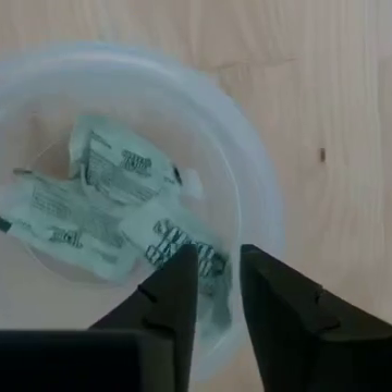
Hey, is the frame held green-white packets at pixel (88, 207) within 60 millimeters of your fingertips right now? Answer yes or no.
Yes
